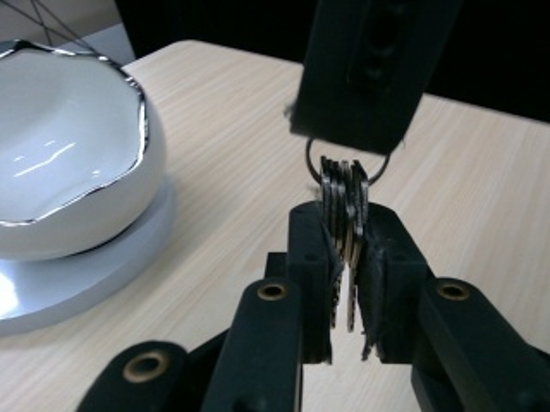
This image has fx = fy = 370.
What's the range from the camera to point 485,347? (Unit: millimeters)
The camera is 54 mm from point 485,347.
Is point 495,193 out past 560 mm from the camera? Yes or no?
no
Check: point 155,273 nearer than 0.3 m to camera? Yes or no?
yes
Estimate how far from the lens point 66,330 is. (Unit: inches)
Depth: 8.7 in.
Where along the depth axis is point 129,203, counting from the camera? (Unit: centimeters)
It's about 21.9 cm away.
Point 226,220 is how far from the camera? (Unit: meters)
It's 0.273 m away.
